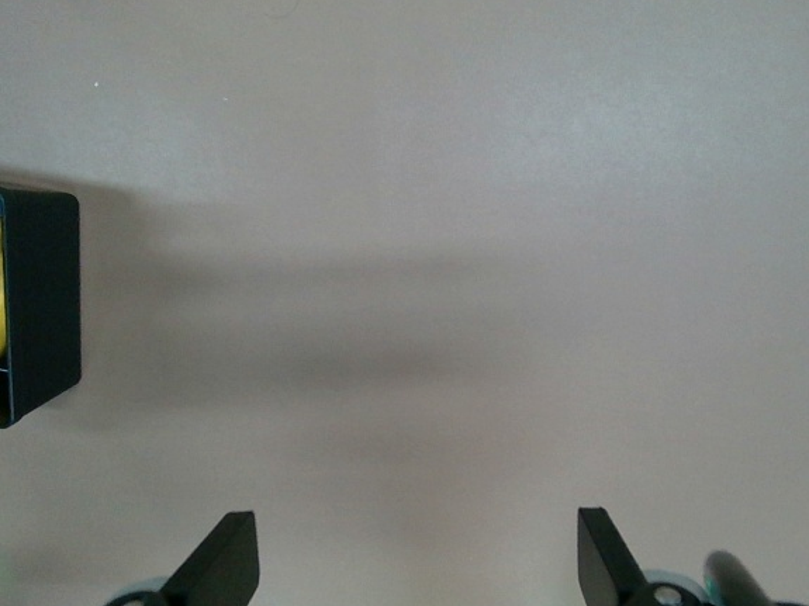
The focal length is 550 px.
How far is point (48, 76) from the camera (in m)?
0.56
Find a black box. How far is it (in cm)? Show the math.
Pixel: (42, 279)
Opposite edges: (40, 191), (40, 404)
Span in the image = 404 - 191 = 213 px
Real span: about 21.9 cm
Distance from the camera = focal length * real span / span in the image = 550 * 21.9 / 213 = 56.5 cm
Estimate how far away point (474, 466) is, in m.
0.62
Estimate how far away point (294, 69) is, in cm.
54.0
